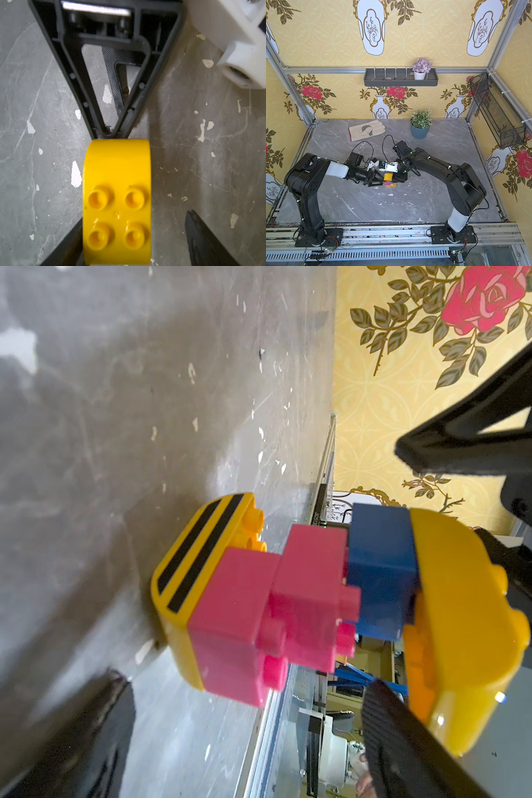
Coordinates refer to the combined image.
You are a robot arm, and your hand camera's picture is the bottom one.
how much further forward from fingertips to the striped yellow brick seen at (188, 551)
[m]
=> 0.031 m.
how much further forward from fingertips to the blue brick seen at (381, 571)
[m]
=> 0.017 m.
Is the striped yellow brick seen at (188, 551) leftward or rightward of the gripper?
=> Left.
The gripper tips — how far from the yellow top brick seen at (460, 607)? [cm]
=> 6.2 cm.
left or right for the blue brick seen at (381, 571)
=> Right.
